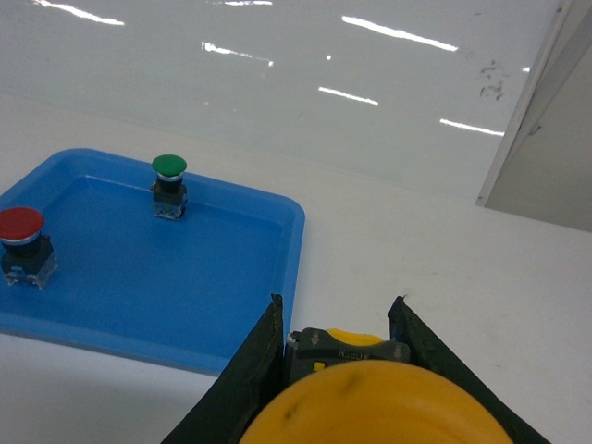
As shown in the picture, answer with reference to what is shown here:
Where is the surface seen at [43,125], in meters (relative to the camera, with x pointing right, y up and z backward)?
(-0.394, 0.164, -0.561)

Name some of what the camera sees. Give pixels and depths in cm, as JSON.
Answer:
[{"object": "yellow button", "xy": [356, 338], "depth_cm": 8.9}]

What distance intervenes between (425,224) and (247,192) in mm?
290

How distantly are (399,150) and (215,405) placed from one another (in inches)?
25.12

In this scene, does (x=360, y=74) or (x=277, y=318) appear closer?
(x=277, y=318)

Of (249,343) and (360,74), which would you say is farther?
(360,74)

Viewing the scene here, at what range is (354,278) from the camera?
46.3 centimetres

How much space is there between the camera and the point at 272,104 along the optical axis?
0.614m

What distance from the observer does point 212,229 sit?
463mm

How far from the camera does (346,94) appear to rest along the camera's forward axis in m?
0.611

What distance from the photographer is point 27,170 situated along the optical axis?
1.570 ft

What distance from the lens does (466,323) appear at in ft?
1.487

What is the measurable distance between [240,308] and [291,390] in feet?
1.088

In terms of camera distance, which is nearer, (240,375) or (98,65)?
(240,375)

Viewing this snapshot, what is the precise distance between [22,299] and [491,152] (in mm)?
702

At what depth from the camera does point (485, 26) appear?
58.1 centimetres

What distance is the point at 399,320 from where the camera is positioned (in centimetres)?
8.8

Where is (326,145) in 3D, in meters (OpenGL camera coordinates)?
(0.041, 0.151, -0.642)
